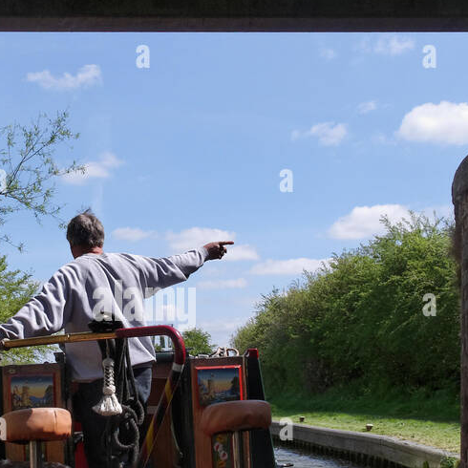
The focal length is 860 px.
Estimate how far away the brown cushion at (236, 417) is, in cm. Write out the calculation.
Edge pixels: (200, 420), (271, 413)
Physical size ≈ 34.1 cm
Size in the image = √((271 − 200)² + (420 − 413)²) = 71 px
Distance from the camera = focal length × physical size / size in the image = 860 × 34.1 / 71 = 413.0 cm
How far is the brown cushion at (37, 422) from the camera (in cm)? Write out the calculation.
Edge pixels: (4, 427), (71, 424)
Physical size ≈ 31.6 cm
Size in the image = √((71 − 4)² + (427 − 424)²) = 67 px
Distance from the camera = focal length × physical size / size in the image = 860 × 31.6 / 67 = 405.6 cm
